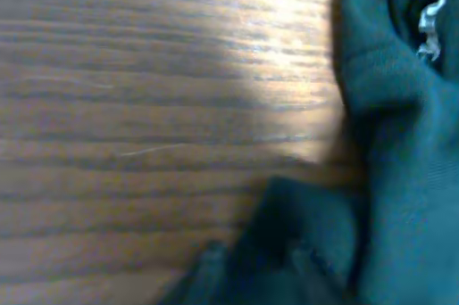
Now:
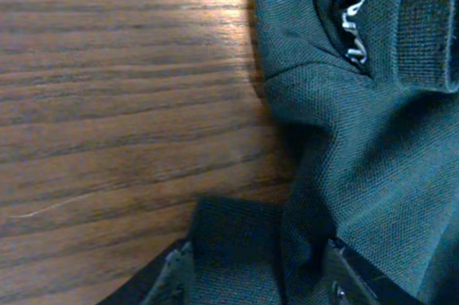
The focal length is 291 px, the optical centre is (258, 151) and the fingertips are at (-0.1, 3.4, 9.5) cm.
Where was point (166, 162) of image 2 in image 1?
[251, 128]
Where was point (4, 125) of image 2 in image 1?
[120, 70]
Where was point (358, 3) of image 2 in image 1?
[437, 4]
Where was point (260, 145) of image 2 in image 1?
[332, 127]
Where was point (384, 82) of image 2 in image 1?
[455, 77]
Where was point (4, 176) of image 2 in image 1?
[115, 114]
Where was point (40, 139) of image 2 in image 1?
[148, 87]
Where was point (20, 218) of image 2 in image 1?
[122, 155]
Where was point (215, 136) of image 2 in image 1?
[295, 112]
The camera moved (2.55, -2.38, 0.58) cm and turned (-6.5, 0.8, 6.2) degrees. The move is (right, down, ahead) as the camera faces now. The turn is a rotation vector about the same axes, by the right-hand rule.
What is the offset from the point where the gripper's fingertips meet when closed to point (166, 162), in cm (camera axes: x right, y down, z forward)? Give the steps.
Same point in image 1: (251, 128)
Lens distortion: small
Corrected for the turn = (251, 128) rotated by (6.5, -0.8, -6.2) degrees = (243, 96)
Parallax in x = 243 - 166 = 77 px
Pixels from centre = 243 - 258 = -15 px
Depth = (focal length × move right - pixels from centre × move ahead) / parallax = (291 × 2.55 - (-15) × 0.58) / 77 = (742.05 - (-8.7)) / 77 = 750.75 / 77 = 9.8 cm
Right of the camera = (x - centre x) × depth / focal length = (166 - 258) × 9.8 / 291 = -3.1 cm
Down from the camera = (y - centre y) × depth / focal length = (162 - 151) × 9.8 / 291 = 0.4 cm
From the fingertips = (right, down, depth) - fingertips = (-3.1, 0.4, 9.8) - (-0.1, 3.4, 9.5) = (-3.0, -3.0, 0.3) cm
Between the fingers? no
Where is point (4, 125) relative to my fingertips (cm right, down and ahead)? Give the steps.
Same point in image 1: (120, 70)
Lens distortion: small
Corrected for the turn = (120, 70) rotated by (6.5, -0.8, -6.2) degrees = (100, 49)
Parallax in x = 100 - 4 = 96 px
Pixels from centre = 100 - 258 = -158 px
Depth = (focal length × move right - pixels from centre × move ahead) / parallax = (291 × 2.55 - (-158) × 0.58) / 96 = (742.05 - (-91.64)) / 96 = 833.69 / 96 = 8.7 cm
Right of the camera = (x - centre x) × depth / focal length = (4 - 258) × 8.7 / 291 = -7.6 cm
Down from the camera = (y - centre y) × depth / focal length = (125 - 151) × 8.7 / 291 = -0.8 cm
From the fingertips = (right, down, depth) - fingertips = (-7.6, -0.8, 8.7) - (-0.1, 3.4, 9.5) = (-7.5, -4.2, -0.8) cm
Between the fingers? no
